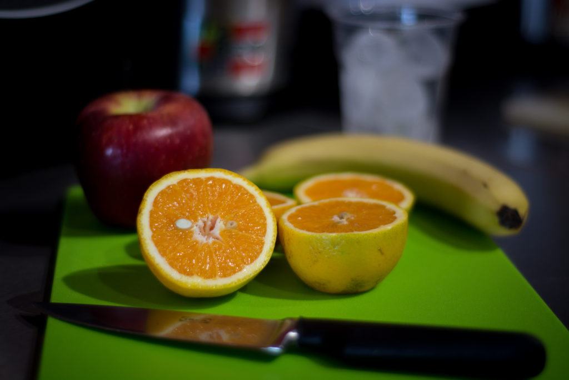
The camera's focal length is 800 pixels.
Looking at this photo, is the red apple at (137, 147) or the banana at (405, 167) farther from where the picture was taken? The banana.
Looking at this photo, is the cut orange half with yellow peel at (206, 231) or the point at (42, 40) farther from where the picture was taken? The point at (42, 40).
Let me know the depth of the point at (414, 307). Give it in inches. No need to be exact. 15 inches.
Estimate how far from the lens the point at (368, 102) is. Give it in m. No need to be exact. 0.59 metres.
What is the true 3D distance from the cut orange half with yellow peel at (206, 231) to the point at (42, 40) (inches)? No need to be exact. 8 inches.
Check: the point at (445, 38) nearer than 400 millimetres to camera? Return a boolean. False
